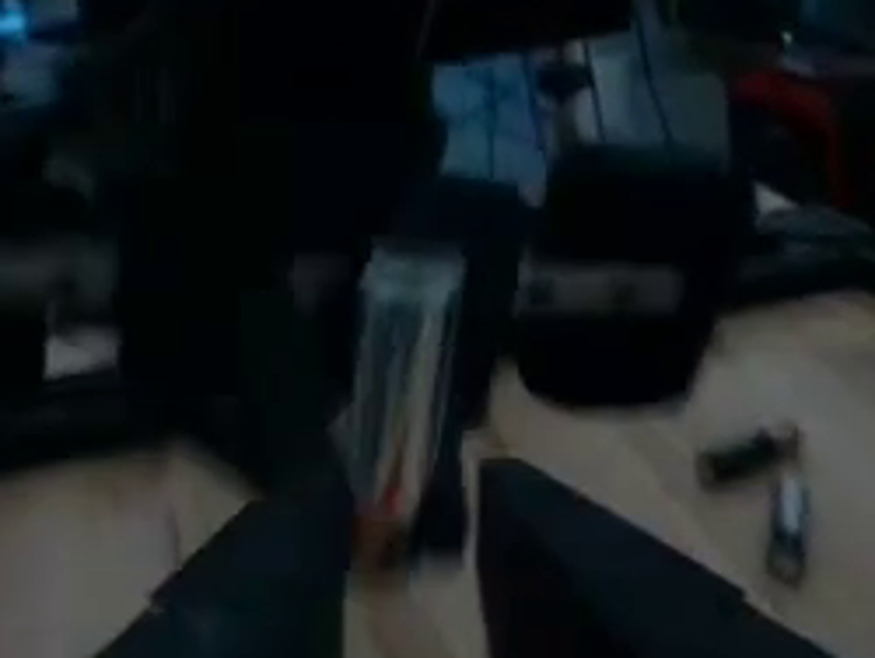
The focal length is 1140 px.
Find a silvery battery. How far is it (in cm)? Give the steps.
Location: (414, 411)
Edge pixels: (354, 381), (444, 392)
Span in pixels = sqrt((444 - 354)^2 + (392 - 381)^2) = 91 px
Physical span ≈ 1.3 cm
Depth = focal length * physical span / span in pixels = 1140 * 1.3 / 91 = 16.3 cm
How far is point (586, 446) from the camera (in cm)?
52.2
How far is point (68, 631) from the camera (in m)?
0.462
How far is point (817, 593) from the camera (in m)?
0.404
